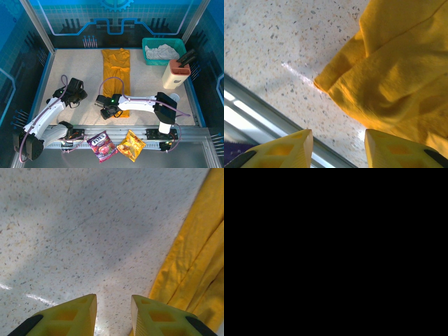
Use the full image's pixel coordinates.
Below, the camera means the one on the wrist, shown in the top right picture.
viewer distance to the point at 438,30:
4.2 inches
distance from camera to the shirt near 392,70:
4.2 inches
the point at 240,105 vs the point at 355,52 nearer camera:
the point at 355,52
distance from camera to the point at 367,69:
4.2 inches
distance from camera to the point at 438,150:
4.2 inches
the point at 323,38 or the point at 381,157 farther away:
the point at 323,38
